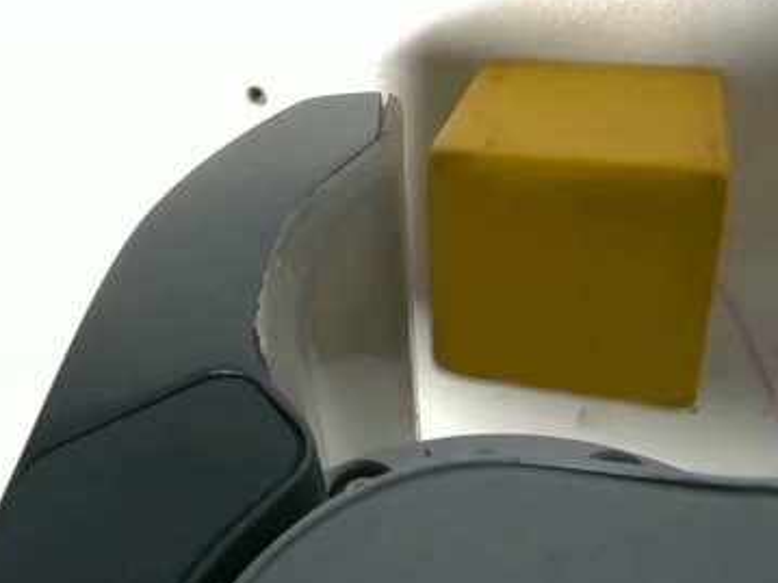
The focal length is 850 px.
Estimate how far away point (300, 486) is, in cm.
6.5
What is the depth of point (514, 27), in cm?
14.5
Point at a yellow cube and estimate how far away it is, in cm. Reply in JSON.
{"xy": [575, 174], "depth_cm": 11.1}
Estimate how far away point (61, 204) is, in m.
0.196
